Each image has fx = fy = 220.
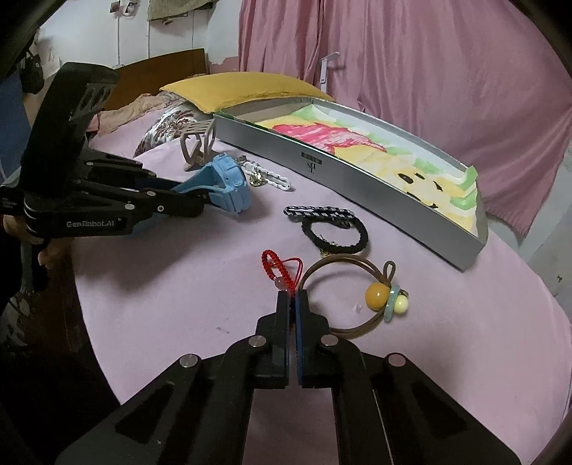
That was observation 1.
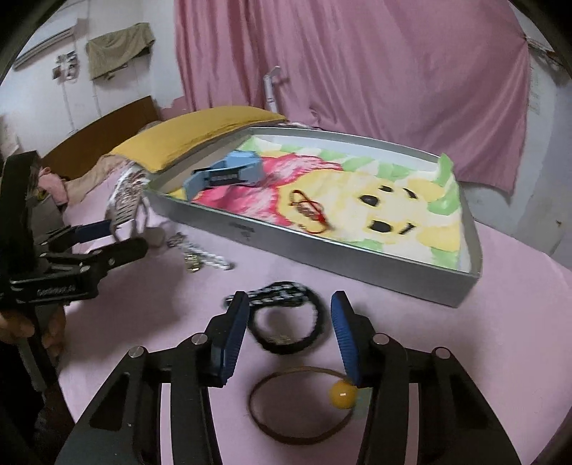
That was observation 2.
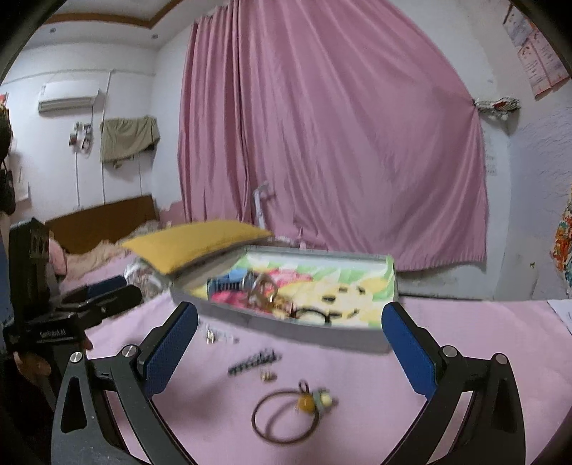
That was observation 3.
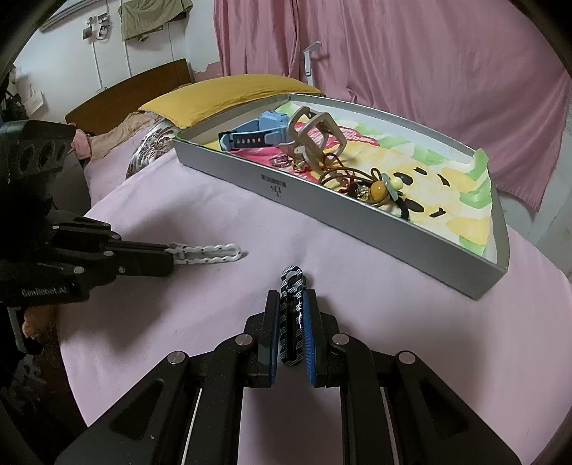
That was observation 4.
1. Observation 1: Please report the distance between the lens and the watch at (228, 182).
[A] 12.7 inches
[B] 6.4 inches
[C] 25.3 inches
B
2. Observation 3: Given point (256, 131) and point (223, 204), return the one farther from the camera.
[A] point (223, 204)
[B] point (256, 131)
A
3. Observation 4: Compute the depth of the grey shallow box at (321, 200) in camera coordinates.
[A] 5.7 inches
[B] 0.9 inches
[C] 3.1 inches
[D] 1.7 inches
A
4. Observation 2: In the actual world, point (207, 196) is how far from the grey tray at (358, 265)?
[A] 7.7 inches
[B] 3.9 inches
A
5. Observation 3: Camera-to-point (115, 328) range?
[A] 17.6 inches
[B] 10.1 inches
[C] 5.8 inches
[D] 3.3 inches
B
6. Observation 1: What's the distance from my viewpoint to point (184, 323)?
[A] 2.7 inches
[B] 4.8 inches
B
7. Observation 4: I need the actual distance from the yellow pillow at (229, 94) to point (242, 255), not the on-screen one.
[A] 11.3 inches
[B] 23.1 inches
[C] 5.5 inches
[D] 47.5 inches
B
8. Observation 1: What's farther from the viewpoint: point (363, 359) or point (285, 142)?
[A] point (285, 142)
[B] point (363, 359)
A
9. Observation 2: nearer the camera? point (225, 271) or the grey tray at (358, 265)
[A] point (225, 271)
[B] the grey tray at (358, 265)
B
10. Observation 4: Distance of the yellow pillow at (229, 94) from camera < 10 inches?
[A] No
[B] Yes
A
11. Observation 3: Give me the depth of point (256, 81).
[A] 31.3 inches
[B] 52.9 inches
B
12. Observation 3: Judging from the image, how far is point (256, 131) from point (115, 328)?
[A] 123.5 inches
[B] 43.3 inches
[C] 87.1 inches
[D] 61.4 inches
D
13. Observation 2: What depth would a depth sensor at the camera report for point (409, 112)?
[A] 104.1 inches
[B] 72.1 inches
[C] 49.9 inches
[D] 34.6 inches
D
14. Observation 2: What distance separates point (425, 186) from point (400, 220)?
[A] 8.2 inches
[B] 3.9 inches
B
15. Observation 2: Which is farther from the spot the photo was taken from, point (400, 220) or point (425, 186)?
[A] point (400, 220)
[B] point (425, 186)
B
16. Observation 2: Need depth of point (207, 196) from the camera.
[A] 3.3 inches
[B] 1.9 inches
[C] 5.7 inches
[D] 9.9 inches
D
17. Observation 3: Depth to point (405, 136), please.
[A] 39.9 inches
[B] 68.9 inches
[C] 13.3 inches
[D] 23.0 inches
A
